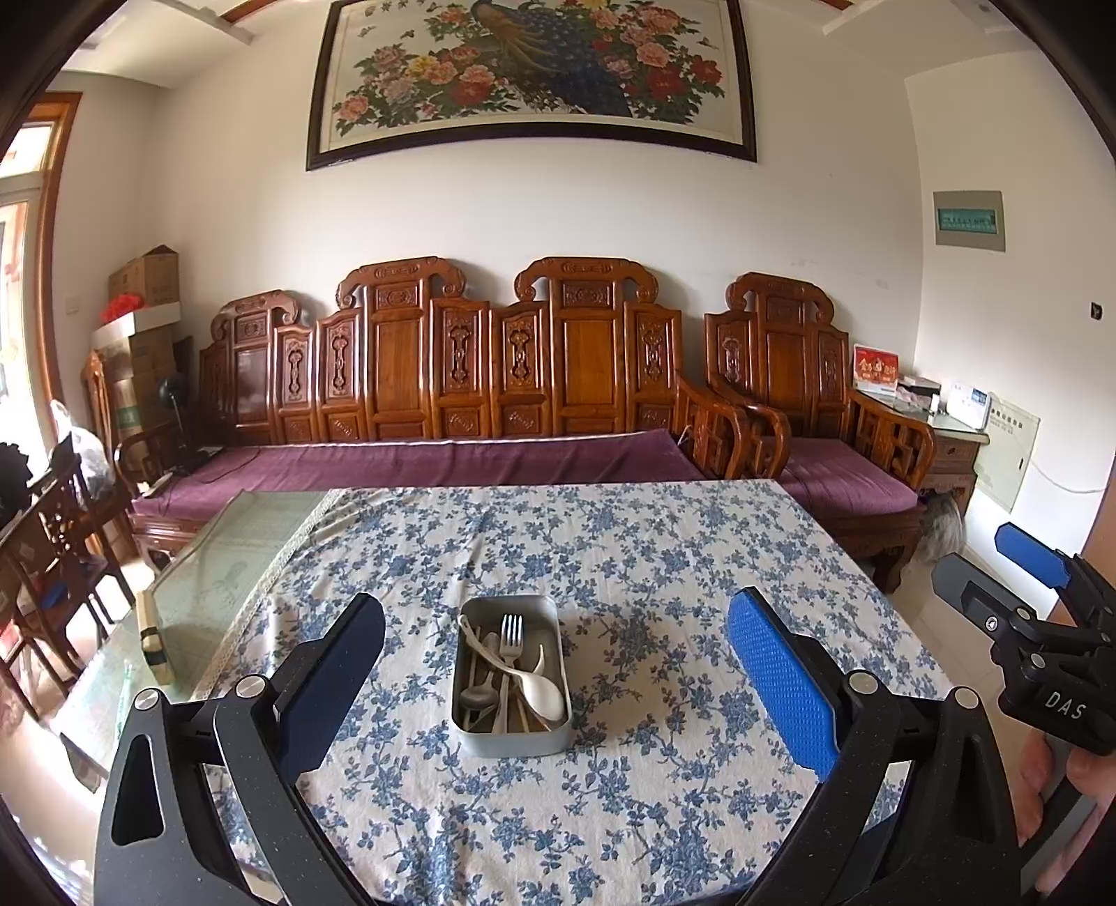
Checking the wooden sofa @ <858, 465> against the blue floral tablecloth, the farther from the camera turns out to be the wooden sofa.
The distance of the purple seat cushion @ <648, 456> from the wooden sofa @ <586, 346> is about 47.0 centimetres.
